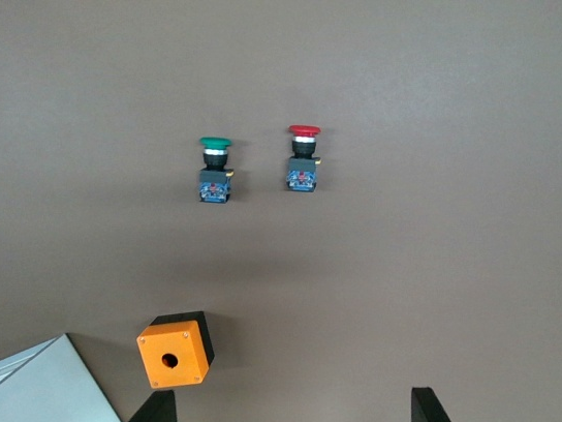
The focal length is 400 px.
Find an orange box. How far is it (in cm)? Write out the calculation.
Pixel: (177, 352)
Endpoints: (171, 314), (180, 385)
Size in the image = sqrt((180 - 171)^2 + (385 - 314)^2) = 72 px
Physical size: about 9.7 cm
Depth = focal length * physical size / size in the image = 400 * 9.7 / 72 = 53.9 cm
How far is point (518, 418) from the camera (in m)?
0.614
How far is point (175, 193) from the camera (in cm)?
52.5
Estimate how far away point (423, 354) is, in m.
0.585
